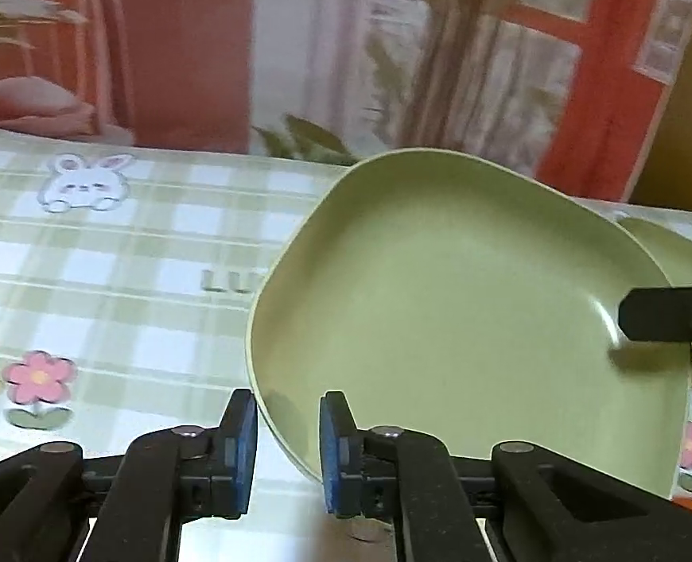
So which is further, the surface at <54, 77> or the large green plate at <463, 315>?
Answer:
the surface at <54, 77>
So which is further, the surface at <400, 486> or the tabletop at <73, 299>?
Answer:
the tabletop at <73, 299>
So which is further, the surface at <236, 329> or the surface at <613, 412>?
Answer:
the surface at <236, 329>
So which is further, the surface at <23, 185> or the surface at <631, 457>?
Answer:
the surface at <23, 185>
